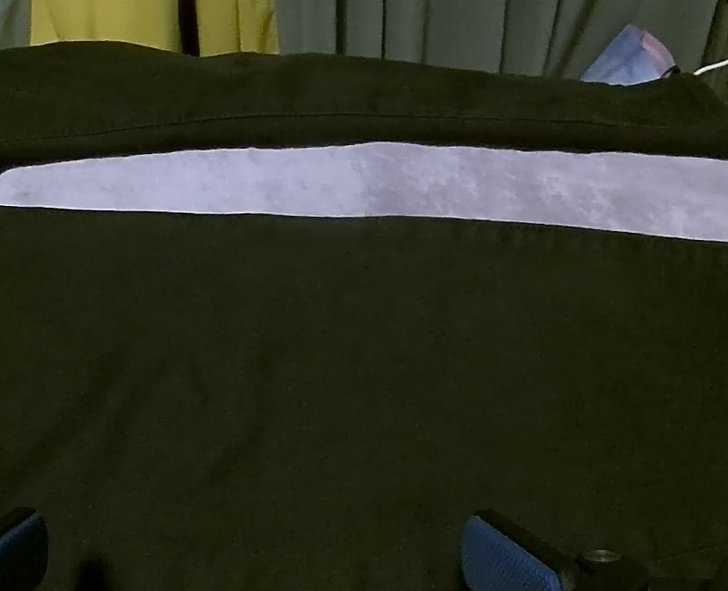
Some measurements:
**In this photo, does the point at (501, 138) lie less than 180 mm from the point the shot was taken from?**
No.

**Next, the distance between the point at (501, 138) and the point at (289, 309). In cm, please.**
20.4 cm.

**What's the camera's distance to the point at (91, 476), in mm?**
183 mm.

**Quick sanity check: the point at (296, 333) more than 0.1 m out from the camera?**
Yes.

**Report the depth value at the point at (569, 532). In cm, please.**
18.9 cm.

